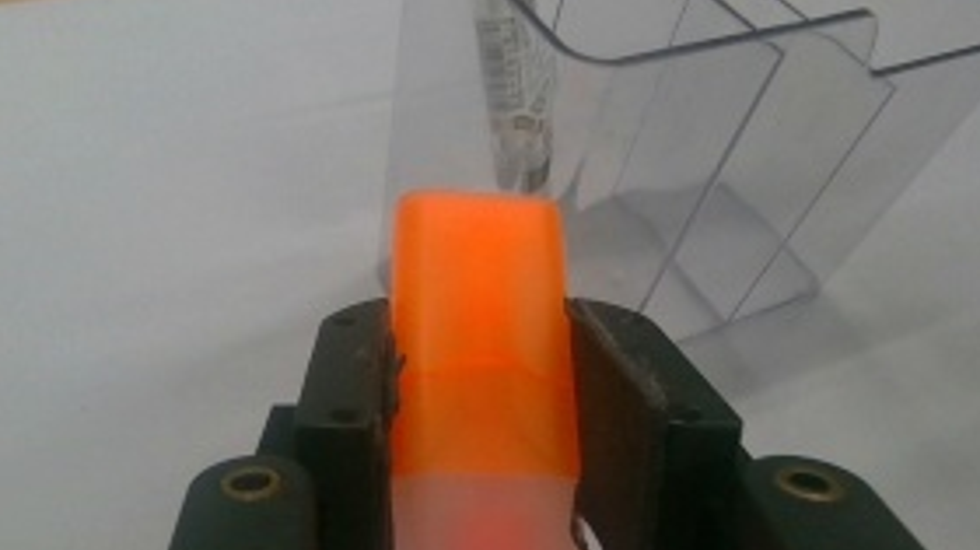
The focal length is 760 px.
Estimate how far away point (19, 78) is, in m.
0.26
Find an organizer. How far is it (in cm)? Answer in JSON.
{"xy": [705, 82], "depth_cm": 12.2}
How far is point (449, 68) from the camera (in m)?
0.14
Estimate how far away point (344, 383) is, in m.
0.08
